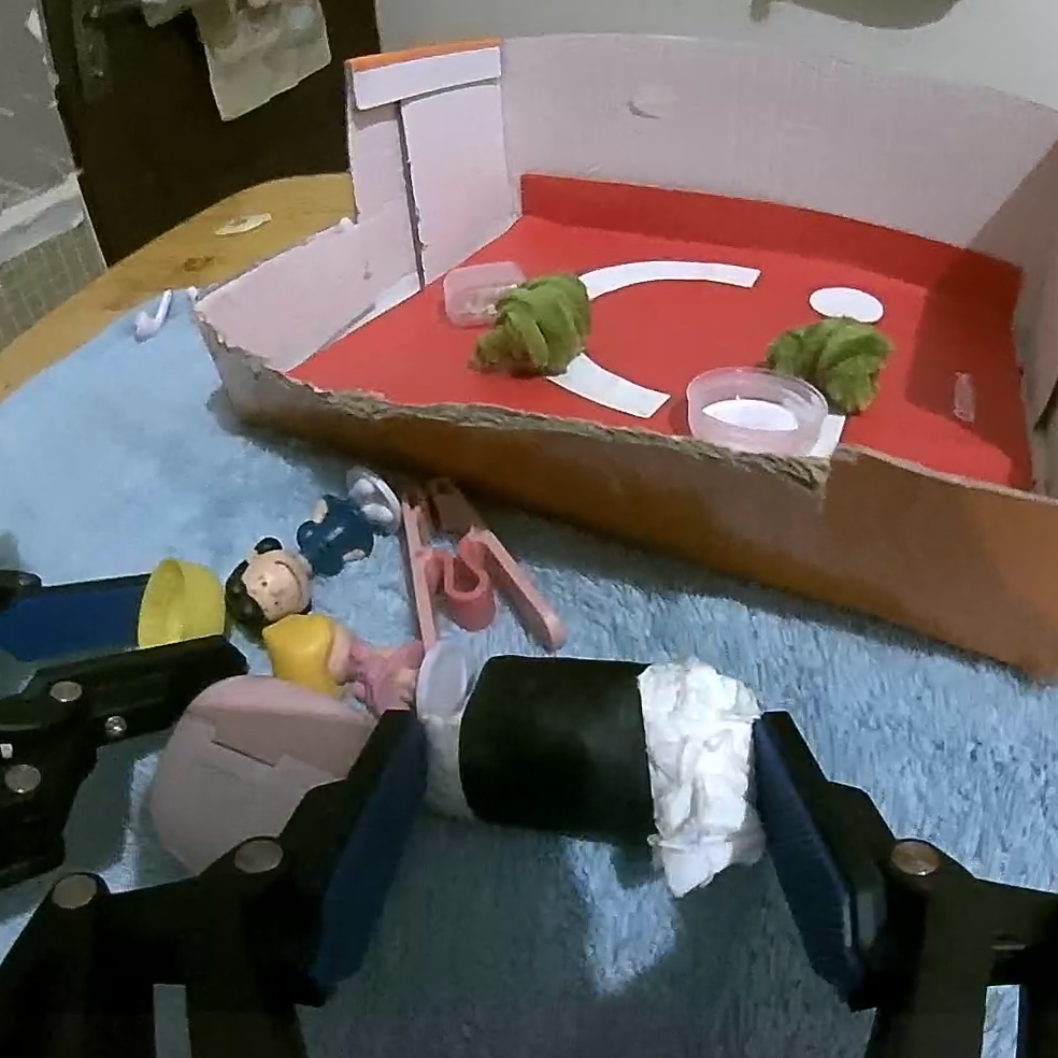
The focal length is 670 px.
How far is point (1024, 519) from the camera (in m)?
0.098
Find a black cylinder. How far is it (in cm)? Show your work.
Pixel: (554, 752)
Edge pixels: (459, 743), (646, 756)
Apparent size = √((646 − 459)² + (756 − 743)²) = 187 px
Real size ≈ 3.4 cm
Distance from the camera = focal length × real size ÷ apparent size = 670 × 3.4 ÷ 187 = 12.2 cm
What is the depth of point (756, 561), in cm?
14.6
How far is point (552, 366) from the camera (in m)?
0.211
